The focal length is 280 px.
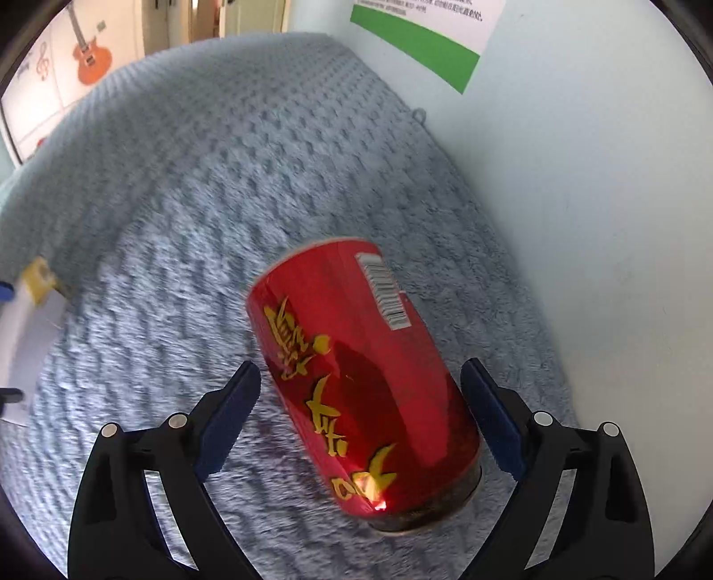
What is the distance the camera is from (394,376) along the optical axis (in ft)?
0.28

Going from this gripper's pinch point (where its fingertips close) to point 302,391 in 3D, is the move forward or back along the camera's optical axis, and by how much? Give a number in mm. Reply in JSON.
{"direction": "back", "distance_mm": 37}

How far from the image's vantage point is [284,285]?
10.2 cm

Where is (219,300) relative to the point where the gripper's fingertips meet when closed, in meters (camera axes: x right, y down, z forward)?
(-0.080, -0.031, 0.011)

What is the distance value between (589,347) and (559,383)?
36 millimetres

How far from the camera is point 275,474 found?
0.10 m

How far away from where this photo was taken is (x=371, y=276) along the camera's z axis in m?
0.10

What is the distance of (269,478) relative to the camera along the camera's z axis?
0.10 meters

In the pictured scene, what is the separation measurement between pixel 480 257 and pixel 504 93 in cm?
15.4

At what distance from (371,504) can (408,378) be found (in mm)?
47

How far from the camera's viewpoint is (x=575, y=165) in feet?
0.43

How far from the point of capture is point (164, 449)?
0.170 ft

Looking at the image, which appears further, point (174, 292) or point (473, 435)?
point (174, 292)

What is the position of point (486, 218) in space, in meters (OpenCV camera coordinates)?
(0.113, -0.065, 0.220)

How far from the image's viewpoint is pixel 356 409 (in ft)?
0.27

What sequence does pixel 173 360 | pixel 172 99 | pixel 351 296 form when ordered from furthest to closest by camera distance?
pixel 172 99 > pixel 173 360 > pixel 351 296

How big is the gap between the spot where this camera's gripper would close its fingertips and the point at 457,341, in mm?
65

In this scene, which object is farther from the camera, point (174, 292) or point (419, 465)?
point (174, 292)

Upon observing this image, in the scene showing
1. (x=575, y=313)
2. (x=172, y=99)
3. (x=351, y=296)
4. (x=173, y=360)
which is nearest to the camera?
(x=351, y=296)

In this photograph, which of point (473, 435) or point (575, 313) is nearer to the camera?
point (473, 435)

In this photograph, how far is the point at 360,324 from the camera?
0.09m

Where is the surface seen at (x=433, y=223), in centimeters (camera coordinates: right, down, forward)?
(5.6, -5.2, 20.0)

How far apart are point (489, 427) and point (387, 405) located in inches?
1.54

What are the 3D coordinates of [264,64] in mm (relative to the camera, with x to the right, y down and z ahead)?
(-160, -382, 322)

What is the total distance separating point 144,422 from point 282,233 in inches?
5.62

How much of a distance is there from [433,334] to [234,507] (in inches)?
5.78

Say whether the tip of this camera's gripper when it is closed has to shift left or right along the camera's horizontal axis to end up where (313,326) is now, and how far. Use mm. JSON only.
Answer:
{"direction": "left", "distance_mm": 18}
